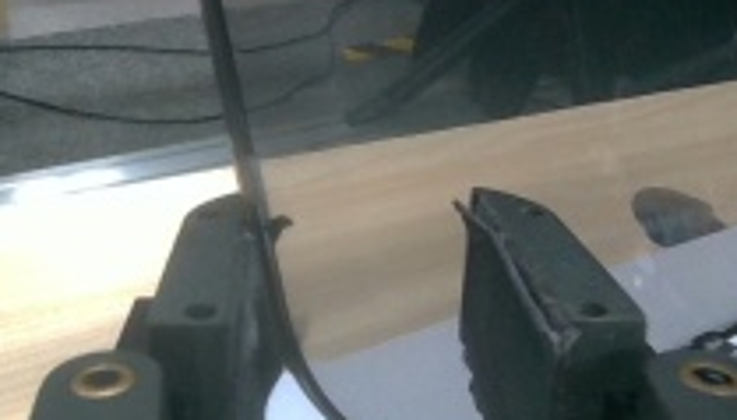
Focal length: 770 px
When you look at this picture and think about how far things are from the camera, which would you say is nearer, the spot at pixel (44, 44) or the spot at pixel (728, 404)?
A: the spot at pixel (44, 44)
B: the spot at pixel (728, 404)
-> B
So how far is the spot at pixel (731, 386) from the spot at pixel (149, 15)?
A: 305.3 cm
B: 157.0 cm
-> B
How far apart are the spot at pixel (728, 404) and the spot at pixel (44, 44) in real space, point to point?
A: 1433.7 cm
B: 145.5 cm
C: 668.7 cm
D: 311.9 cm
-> B
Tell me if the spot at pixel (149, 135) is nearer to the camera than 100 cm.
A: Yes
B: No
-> B
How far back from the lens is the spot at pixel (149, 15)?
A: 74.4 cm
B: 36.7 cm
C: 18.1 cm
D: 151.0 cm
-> D
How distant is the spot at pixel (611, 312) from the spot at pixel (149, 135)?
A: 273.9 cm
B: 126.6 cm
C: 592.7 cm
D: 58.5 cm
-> B
